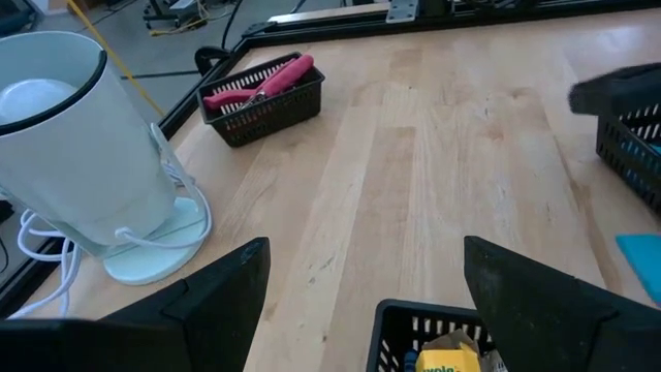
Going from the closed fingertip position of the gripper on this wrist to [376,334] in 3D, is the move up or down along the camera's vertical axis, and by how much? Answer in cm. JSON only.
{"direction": "down", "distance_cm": 6.3}

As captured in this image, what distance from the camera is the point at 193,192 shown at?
13.27 inches

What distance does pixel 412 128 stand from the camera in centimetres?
41.2

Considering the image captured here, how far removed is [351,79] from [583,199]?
36.2 cm

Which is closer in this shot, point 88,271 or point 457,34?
point 88,271

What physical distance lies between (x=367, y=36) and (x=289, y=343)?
584 mm

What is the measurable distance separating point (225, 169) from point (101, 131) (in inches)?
7.80

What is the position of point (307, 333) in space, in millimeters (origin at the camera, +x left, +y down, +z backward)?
(20, 109, -253)

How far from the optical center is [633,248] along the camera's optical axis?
251 millimetres

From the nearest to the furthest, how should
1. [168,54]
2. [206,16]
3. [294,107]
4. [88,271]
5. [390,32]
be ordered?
[88,271]
[294,107]
[390,32]
[168,54]
[206,16]

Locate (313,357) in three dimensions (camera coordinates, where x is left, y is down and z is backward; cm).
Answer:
(1.4, 12.0, -23.9)

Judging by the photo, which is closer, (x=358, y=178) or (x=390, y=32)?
(x=358, y=178)

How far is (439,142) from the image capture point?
15.14 inches

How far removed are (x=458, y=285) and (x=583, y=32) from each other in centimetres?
49.8

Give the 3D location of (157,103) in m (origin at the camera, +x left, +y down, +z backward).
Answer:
(1.506, -0.737, -2.848)

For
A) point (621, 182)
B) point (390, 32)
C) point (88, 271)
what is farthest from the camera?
point (390, 32)

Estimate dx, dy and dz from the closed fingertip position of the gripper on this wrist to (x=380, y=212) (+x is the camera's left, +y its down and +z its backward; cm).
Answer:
(-3.6, 0.3, -21.6)

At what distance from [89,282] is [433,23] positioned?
0.644 m

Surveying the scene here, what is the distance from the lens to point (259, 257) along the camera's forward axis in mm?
94

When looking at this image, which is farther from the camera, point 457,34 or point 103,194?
point 457,34

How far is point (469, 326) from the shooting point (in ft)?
0.633

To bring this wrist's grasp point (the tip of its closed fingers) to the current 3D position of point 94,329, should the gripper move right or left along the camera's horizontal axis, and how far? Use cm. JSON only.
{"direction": "left", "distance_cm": 3.9}

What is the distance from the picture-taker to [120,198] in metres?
0.264

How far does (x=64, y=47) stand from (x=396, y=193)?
299 millimetres

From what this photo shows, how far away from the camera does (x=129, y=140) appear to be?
0.819ft

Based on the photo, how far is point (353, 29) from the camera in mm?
646

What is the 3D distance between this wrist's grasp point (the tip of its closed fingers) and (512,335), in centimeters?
4.7
